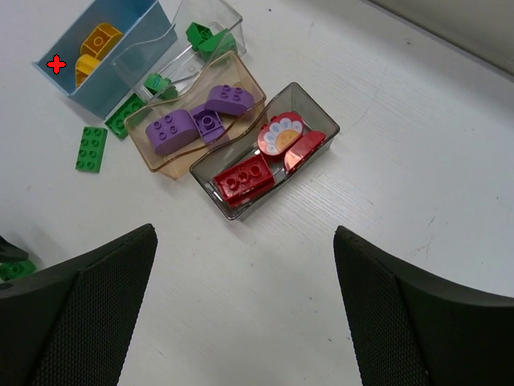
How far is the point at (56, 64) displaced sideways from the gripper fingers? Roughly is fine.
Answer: Looks like 27 cm to the left.
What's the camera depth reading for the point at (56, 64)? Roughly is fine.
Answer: 42 cm.
